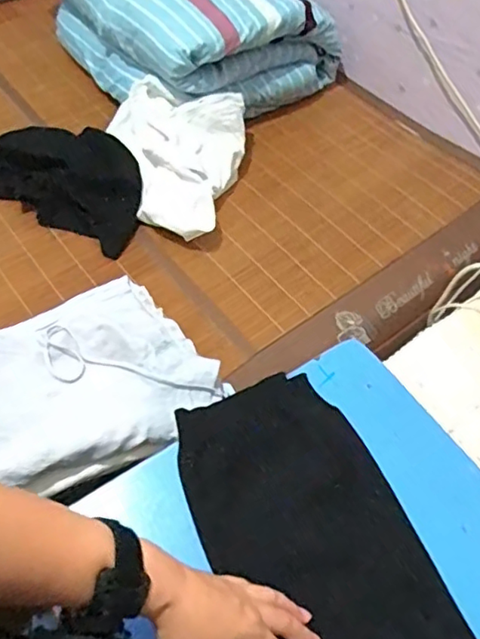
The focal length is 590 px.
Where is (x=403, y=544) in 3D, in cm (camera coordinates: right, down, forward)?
(14.6, 20.1, 55.6)

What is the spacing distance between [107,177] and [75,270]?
0.237m

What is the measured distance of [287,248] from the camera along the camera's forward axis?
119.9 cm

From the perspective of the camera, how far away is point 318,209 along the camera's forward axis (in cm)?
127.4

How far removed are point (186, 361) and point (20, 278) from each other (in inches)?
20.31

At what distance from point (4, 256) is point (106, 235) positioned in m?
0.209

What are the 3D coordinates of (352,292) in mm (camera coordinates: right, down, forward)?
(215, -54, 1154)

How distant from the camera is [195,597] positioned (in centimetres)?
42.3

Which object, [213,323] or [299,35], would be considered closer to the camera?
[213,323]

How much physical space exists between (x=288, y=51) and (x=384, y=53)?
25.7cm

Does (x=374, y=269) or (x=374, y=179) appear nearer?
(x=374, y=269)

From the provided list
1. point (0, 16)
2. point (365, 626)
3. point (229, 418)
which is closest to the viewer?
point (365, 626)

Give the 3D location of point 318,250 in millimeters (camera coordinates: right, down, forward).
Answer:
(158, -141, 1210)

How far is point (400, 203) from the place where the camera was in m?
1.284

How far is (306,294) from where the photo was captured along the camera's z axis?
1.136 m

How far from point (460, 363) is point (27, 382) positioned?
516mm

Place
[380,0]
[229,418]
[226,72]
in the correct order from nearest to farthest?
[229,418] < [226,72] < [380,0]

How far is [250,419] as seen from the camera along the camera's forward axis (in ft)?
1.987

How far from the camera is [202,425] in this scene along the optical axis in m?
0.598

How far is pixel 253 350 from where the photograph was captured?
107.9 cm

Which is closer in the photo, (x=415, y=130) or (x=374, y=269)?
(x=374, y=269)

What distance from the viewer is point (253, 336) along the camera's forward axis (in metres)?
1.092

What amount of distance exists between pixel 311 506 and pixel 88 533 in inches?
9.96
